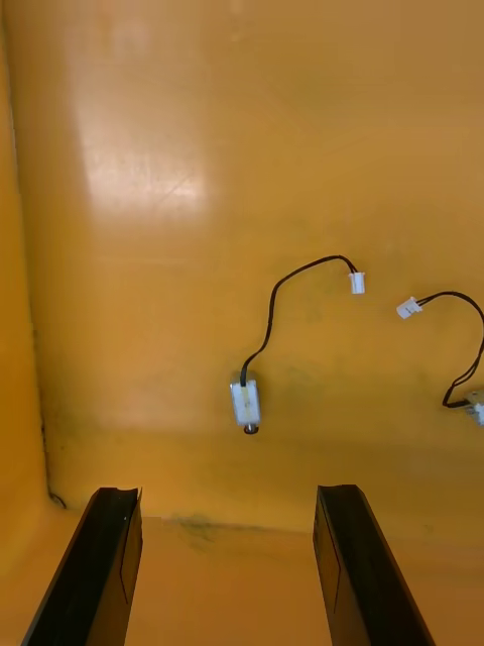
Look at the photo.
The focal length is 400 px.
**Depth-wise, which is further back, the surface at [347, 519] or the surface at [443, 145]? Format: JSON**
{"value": "surface at [443, 145]"}

